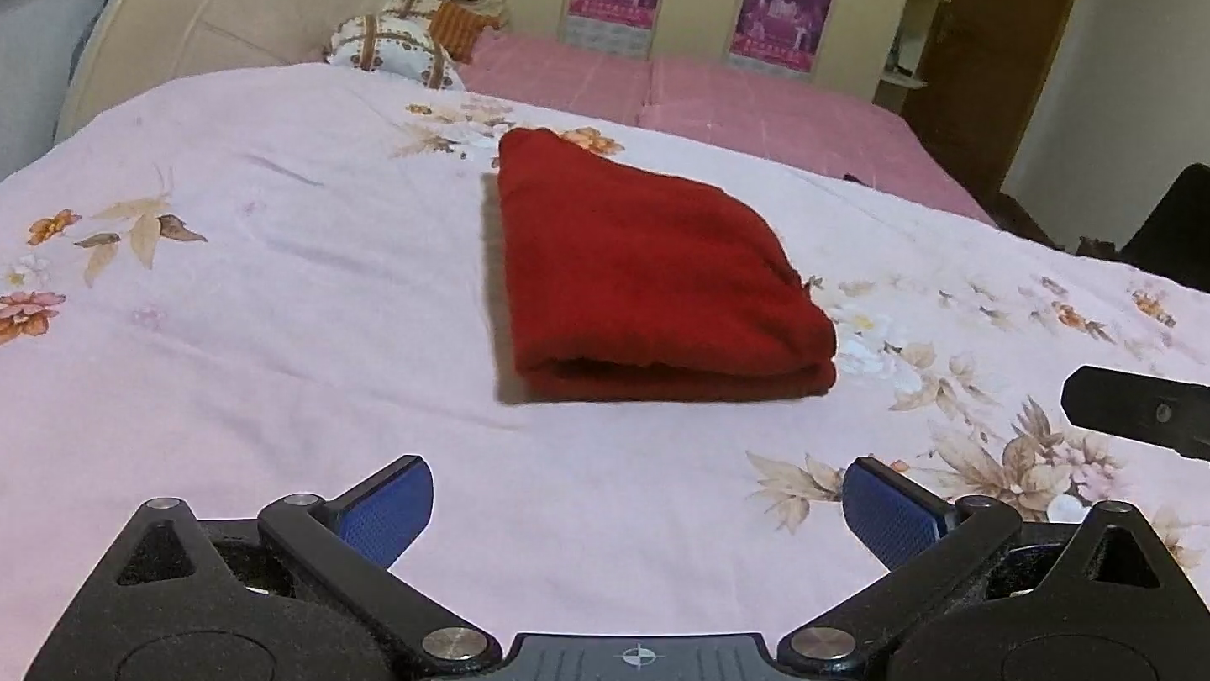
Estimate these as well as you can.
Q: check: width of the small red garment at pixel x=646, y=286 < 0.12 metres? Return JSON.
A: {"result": false}
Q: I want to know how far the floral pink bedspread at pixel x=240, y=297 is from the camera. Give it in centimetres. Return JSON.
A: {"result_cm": 41.3}
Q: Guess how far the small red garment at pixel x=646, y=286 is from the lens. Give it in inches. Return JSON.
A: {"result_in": 17.0}
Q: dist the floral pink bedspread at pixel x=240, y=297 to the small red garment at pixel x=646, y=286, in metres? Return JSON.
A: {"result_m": 0.309}
